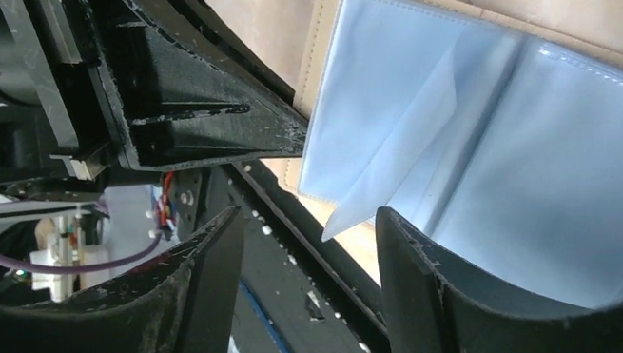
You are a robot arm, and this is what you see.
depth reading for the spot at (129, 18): 6 inches
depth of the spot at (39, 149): 13 inches
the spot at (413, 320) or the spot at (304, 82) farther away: The spot at (304, 82)
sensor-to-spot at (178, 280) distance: 3 inches
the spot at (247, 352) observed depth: 13 inches
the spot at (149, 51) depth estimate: 6 inches
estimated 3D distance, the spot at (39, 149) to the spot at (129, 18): 10 inches
